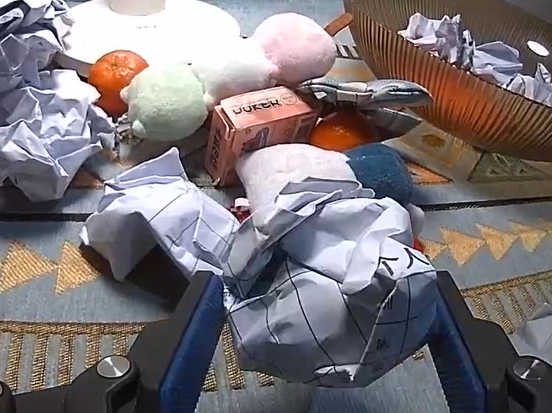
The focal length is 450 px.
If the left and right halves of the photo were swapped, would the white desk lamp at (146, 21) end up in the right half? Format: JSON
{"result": "yes"}
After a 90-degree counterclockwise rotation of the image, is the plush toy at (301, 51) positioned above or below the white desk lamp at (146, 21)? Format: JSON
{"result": "above"}
